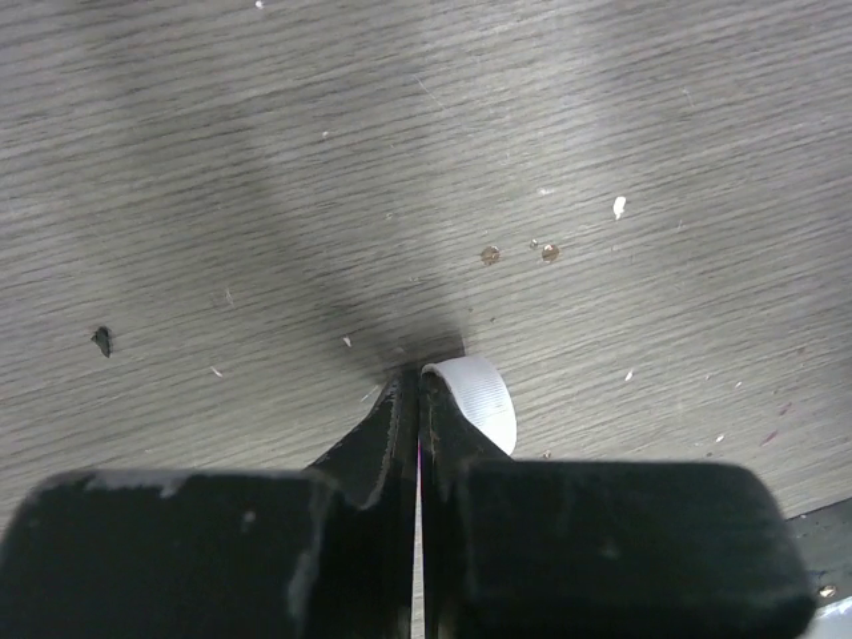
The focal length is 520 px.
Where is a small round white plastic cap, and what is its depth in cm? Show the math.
Pixel: (471, 378)
Opposite edges: (449, 360), (516, 430)
Size in the image = sqrt((516 - 449)**2 + (430 - 360)**2) = 97 px
Physical size ~ 2.6 cm
Depth = focal length * physical size / size in the image = 520 * 2.6 / 97 = 13.9 cm
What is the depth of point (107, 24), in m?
0.093
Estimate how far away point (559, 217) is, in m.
0.135
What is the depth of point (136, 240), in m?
0.114
